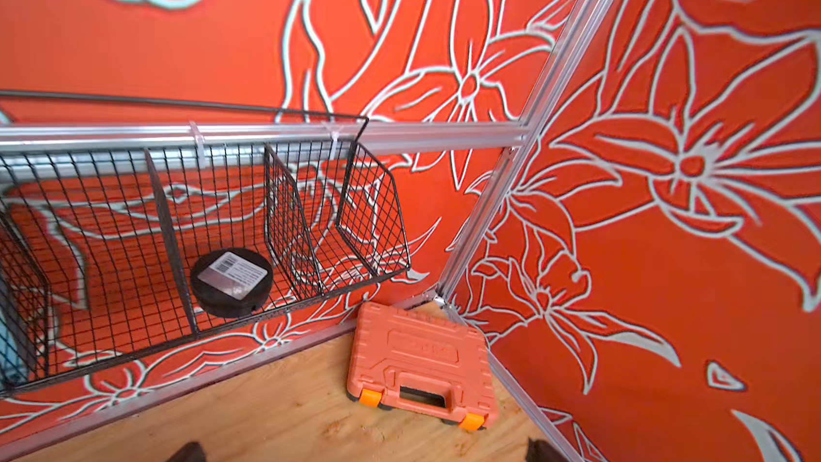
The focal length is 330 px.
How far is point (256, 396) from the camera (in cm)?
55.5
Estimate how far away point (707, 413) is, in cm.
48.5
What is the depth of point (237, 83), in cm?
31.4
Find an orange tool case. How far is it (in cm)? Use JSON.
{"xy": [420, 368], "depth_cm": 60.0}
